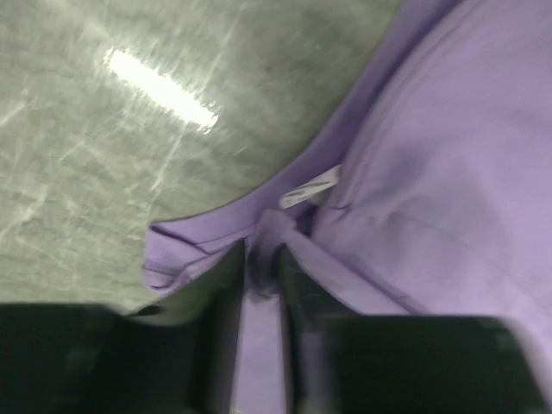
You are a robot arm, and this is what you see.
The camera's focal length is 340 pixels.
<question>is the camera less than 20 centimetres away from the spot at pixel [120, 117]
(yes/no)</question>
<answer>Yes.</answer>
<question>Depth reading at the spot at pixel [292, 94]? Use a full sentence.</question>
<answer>The spot at pixel [292, 94] has a depth from the camera of 13.5 centimetres.</answer>
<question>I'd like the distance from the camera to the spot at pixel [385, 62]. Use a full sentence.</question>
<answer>The estimated depth of the spot at pixel [385, 62] from the camera is 12.8 centimetres.</answer>
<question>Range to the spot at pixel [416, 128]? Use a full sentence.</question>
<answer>The camera depth at the spot at pixel [416, 128] is 13.7 centimetres.</answer>
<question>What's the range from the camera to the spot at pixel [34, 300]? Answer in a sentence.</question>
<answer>The distance from the camera to the spot at pixel [34, 300] comes out to 19.6 centimetres.</answer>
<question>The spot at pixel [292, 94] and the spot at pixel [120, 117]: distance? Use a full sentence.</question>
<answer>Measured point to point, the spot at pixel [292, 94] and the spot at pixel [120, 117] are 7.2 centimetres apart.</answer>
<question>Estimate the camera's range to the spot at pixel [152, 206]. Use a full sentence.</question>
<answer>The distance from the camera to the spot at pixel [152, 206] is 16.2 centimetres.</answer>
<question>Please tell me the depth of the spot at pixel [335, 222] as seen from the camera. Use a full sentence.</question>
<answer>Measured from the camera, the spot at pixel [335, 222] is 15.3 centimetres away.</answer>
